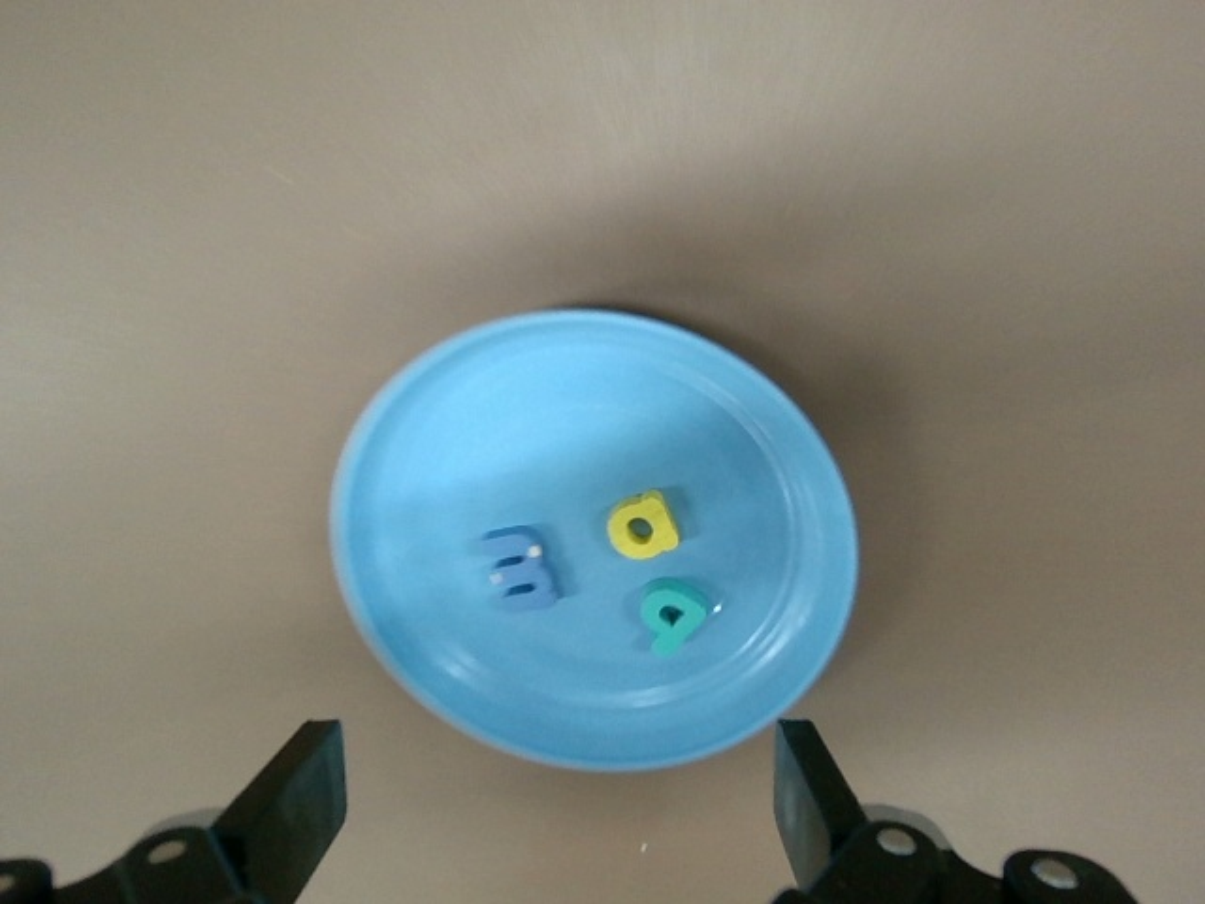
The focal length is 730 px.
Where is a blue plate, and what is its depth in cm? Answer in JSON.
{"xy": [433, 471], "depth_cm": 28.2}
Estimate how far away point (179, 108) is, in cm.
24.9
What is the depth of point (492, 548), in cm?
29.0
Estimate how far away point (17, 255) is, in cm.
27.5
